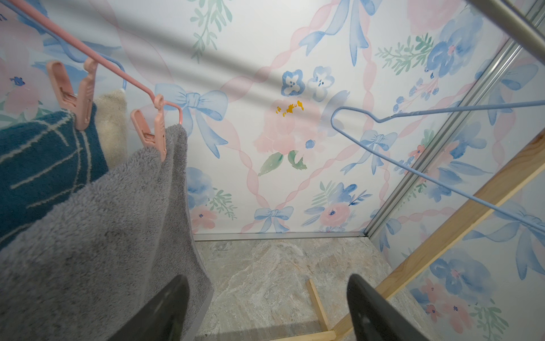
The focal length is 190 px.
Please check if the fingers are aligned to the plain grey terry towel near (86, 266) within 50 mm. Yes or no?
No

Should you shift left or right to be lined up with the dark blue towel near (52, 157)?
Pretty sure it's left.

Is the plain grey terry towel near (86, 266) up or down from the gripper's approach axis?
You'd move down.

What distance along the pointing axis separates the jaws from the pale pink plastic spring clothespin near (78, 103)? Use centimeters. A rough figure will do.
I'd say 12 cm.

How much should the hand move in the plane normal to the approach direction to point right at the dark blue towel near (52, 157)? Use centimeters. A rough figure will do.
The gripper should go 19 cm to the left and 3 cm up.

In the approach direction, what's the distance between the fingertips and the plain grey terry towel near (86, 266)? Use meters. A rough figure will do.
About 0.03 m, forward only.

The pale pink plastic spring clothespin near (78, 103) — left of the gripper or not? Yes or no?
Yes

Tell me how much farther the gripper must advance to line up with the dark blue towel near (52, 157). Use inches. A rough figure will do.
It's 4 in.

